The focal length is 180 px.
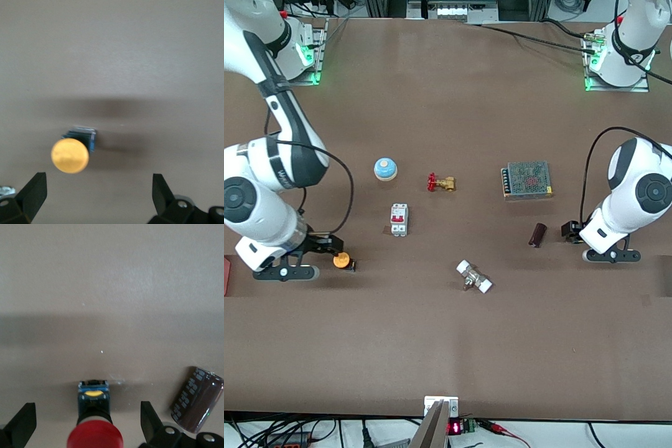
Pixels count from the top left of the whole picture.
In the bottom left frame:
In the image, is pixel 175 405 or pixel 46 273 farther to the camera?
pixel 175 405

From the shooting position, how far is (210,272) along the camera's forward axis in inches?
7.37

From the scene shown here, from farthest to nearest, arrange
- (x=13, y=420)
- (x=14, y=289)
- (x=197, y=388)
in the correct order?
(x=197, y=388)
(x=14, y=289)
(x=13, y=420)

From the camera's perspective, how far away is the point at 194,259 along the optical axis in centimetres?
18.3

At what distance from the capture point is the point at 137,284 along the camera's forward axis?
180mm

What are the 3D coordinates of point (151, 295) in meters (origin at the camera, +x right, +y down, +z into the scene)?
(0.039, -0.041, 0.184)

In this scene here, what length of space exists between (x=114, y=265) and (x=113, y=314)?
0.155 feet

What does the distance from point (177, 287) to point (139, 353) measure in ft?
0.25

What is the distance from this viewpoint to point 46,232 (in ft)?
0.53

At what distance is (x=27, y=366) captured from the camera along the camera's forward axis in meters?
0.18

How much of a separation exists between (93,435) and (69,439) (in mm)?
17

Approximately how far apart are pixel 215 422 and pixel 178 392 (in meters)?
0.06

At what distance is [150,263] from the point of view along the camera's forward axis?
0.18 m

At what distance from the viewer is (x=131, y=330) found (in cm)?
18.8

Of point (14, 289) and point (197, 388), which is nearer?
point (14, 289)

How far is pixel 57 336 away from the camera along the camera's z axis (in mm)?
180

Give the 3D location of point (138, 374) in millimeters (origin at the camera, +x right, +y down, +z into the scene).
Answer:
(28, 42, 198)
